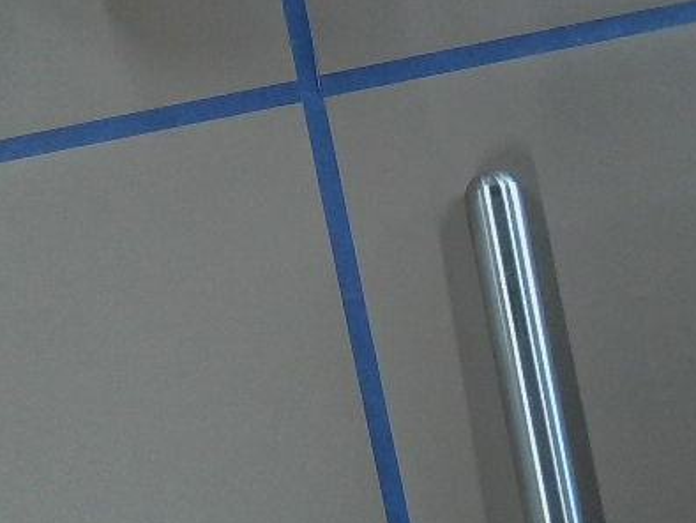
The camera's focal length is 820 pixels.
Estimate how far the spot at <661, 30> lies from the spot at <643, 439> in the physical scene. A rough figure will do.
Answer:
18 centimetres
Need depth of the spot at <373, 41> from the camera. A rough figure will do.
Answer:
36 centimetres
Need depth of the spot at <493, 507> from the camera. A rough figure will do.
Answer:
36 centimetres
Compute the depth of the spot at <511, 386> in camera coordinates. A rough figure will do.
Answer:
35 centimetres
Tell me the distance from the viewpoint to the spot at <677, 476>. A rough figure will do.
Answer:
37 centimetres
Please report the distance between the lens and the spot at <643, 439>. A rough figure will do.
Answer:
37 centimetres
Find the distance between the spot at <661, 30> and the camera. A rough figure will do.
Answer:
37 centimetres
